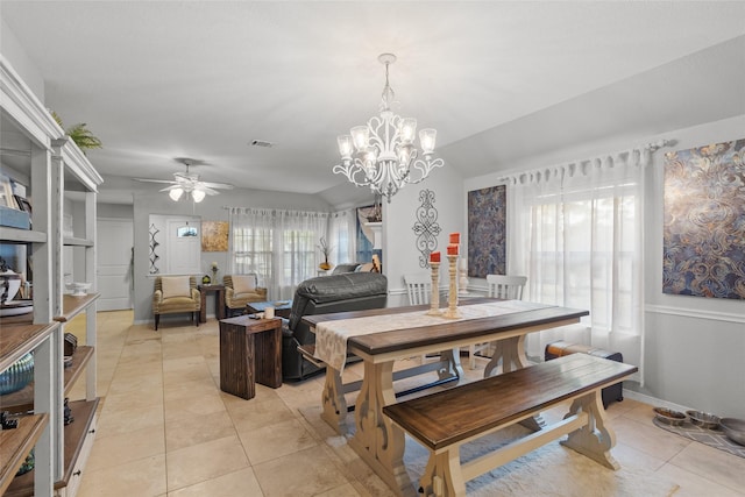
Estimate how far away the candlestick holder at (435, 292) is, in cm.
238.4
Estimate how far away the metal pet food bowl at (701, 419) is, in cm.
252.0
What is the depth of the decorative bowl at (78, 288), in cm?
214.8
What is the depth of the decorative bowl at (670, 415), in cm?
259.4
